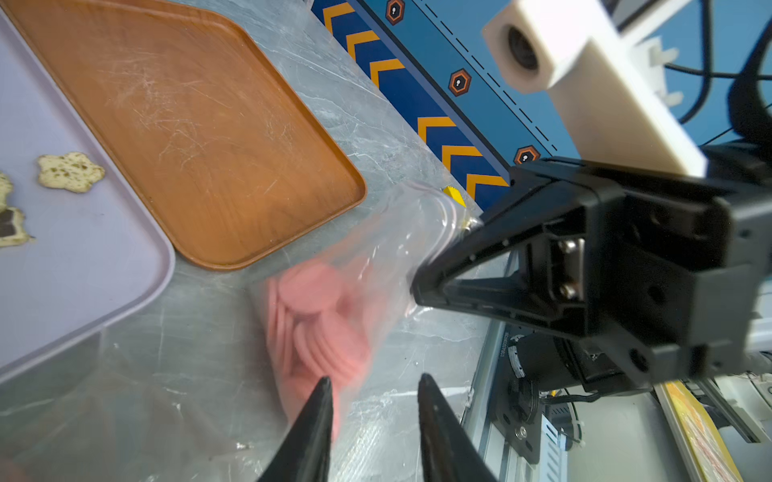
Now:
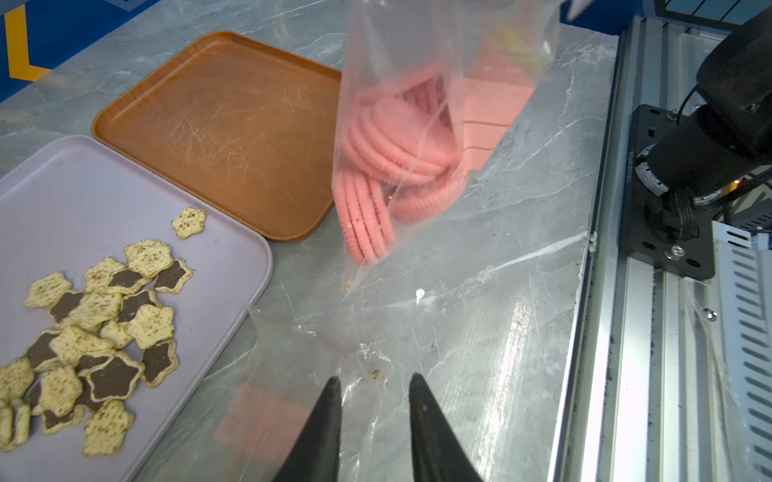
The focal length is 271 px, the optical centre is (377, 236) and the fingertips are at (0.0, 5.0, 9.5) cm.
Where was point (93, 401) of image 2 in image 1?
out of view
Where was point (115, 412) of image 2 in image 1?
out of view
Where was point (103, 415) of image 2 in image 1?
out of view
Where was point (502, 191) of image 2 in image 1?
[421, 320]
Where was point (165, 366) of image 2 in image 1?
out of view
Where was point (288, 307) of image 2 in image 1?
[155, 351]
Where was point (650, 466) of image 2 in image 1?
out of view
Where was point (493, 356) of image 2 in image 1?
out of view
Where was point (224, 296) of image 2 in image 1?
[59, 298]
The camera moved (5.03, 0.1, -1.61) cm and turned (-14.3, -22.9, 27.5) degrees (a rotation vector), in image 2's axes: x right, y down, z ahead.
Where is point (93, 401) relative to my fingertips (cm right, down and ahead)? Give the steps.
In image 1: out of view, so can't triangulate
Estimated depth ≈ 19.1 cm
Right of the camera ≈ -20.1 cm
Down from the camera ≈ 10.9 cm
From the fingertips = (right, down, depth) - fingertips = (-20.1, 10.9, 19.1) - (0.0, 5.0, 9.5) = (-20.1, 5.9, 9.6) cm
Between the fingers? no
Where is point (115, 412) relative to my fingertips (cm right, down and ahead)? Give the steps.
In image 1: out of view, so can't triangulate
Estimated depth ≈ 19.1 cm
Right of the camera ≈ -18.6 cm
Down from the camera ≈ 11.7 cm
From the fingertips = (right, down, depth) - fingertips = (-18.6, 11.7, 19.1) - (0.0, 5.0, 9.5) = (-18.6, 6.7, 9.6) cm
Between the fingers? no
